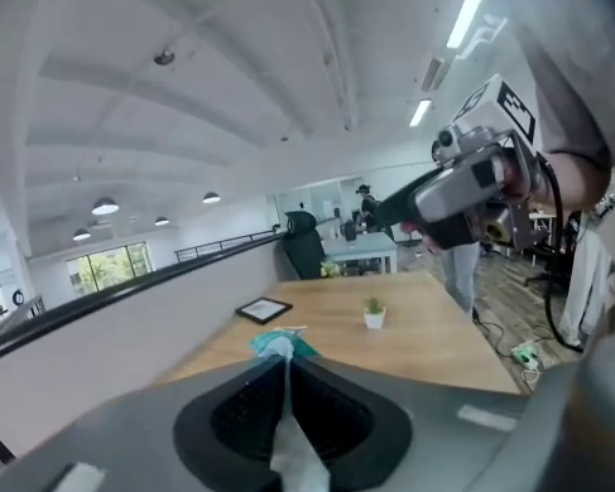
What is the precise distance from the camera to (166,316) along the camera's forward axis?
447 millimetres

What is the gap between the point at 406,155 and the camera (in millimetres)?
5001

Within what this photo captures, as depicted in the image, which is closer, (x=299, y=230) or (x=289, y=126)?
(x=299, y=230)

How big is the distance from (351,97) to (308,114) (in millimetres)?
1264

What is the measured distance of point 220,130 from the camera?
3938 millimetres

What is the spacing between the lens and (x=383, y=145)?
16.624 ft

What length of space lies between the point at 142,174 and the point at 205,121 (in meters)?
2.608

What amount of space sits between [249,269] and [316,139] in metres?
5.472

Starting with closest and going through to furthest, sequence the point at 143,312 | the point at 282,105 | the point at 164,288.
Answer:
the point at 143,312, the point at 164,288, the point at 282,105

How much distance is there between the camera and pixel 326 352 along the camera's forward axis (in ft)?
1.398

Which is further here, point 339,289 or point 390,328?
point 339,289

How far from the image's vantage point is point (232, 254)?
80.3 cm

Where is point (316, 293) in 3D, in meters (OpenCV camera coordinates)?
(0.041, 0.210, 0.830)

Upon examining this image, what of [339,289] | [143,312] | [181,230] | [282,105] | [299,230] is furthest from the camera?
[181,230]

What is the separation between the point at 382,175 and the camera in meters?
5.232

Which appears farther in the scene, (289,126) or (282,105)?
(289,126)

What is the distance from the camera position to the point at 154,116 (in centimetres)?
263.1

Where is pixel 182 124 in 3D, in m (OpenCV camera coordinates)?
(-2.560, -2.667, 3.228)

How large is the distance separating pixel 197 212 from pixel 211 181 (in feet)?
3.640

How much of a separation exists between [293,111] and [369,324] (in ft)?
16.223

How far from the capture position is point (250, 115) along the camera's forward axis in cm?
388.4

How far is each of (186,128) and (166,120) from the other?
0.550 meters

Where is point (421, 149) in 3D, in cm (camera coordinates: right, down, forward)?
(326.2, -280.1, 487.1)
